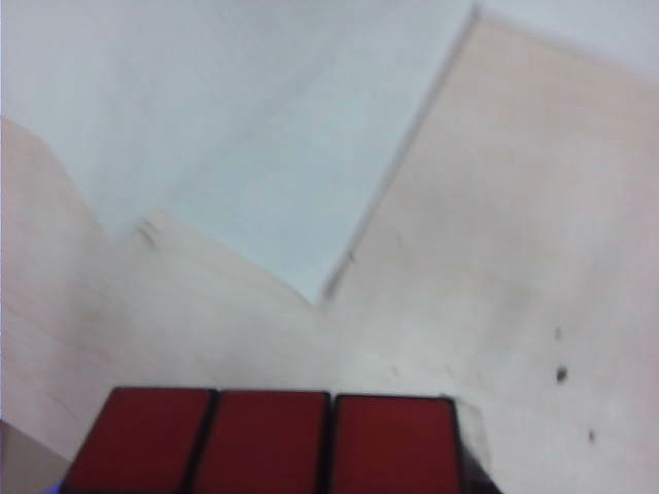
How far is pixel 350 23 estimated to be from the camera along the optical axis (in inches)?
6.56

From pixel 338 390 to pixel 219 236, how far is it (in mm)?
80

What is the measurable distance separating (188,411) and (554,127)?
0.446ft

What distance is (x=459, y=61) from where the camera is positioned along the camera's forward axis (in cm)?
15.7

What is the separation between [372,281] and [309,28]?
3.78 inches

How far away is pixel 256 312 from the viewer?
19.6 cm

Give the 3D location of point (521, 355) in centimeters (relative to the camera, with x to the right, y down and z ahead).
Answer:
(6.5, 3.9, 16.5)

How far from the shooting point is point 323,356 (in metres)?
0.189

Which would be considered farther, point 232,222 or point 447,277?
point 232,222

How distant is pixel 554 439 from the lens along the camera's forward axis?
166 millimetres

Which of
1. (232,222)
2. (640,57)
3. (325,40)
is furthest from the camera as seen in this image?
(232,222)

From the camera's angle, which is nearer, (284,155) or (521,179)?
(521,179)

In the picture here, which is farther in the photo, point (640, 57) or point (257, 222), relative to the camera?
point (257, 222)

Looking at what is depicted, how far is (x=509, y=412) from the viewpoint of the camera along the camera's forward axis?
0.169 meters

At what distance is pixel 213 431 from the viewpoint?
0.078 meters

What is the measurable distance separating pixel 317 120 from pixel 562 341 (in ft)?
0.381

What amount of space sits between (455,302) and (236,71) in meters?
0.121

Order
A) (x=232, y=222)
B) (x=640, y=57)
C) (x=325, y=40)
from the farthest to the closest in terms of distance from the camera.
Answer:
(x=232, y=222) → (x=325, y=40) → (x=640, y=57)

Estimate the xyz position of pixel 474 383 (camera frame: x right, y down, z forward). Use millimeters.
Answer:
(51, 50, 172)

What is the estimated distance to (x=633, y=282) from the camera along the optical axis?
0.150 metres

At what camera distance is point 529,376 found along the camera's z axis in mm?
165

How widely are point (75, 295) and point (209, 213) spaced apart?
87 millimetres

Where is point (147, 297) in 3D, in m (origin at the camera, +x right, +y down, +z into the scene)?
(-0.085, 0.024, 0.213)
